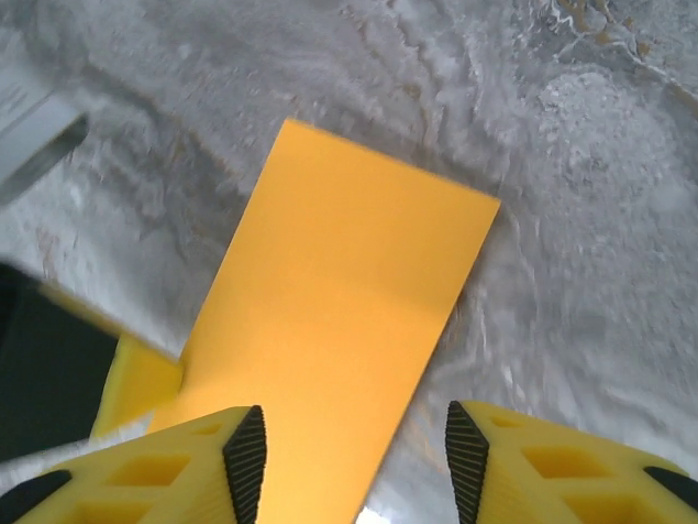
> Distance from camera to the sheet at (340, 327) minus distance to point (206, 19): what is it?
about -77 millimeters
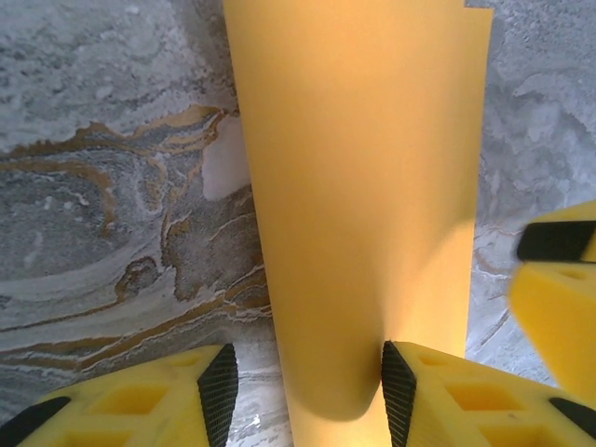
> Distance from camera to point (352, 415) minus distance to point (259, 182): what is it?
about 23 millimeters
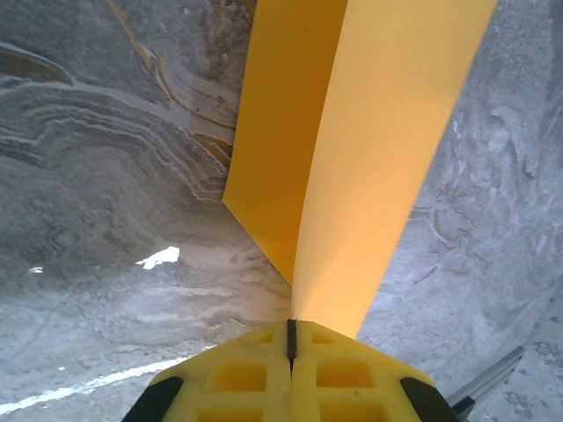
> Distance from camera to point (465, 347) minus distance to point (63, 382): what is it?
about 259 millimeters
